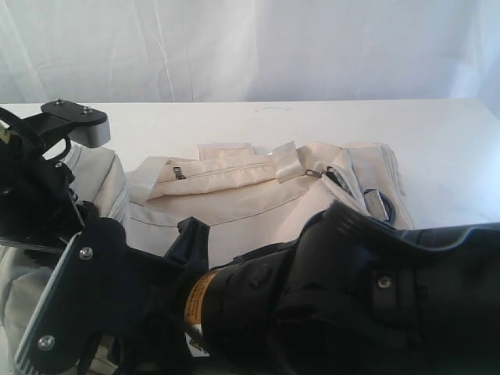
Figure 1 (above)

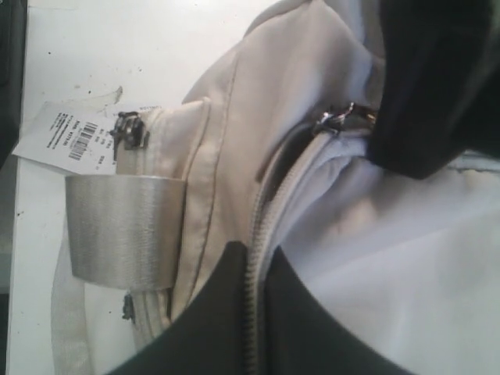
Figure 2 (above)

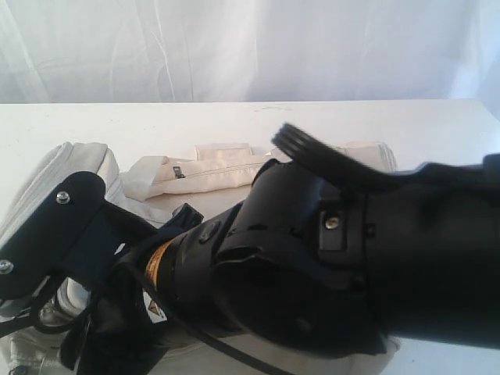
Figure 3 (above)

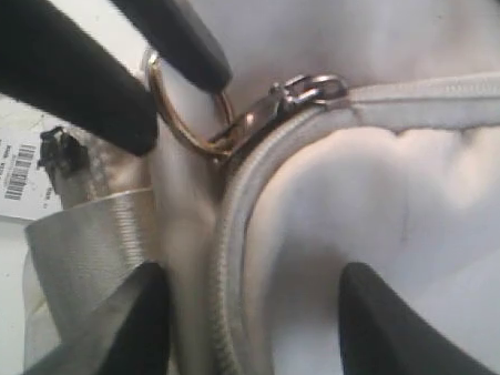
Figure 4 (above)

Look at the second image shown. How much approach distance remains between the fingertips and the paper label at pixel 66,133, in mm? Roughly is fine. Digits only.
173
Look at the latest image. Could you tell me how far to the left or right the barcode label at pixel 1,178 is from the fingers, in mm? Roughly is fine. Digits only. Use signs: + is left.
+131
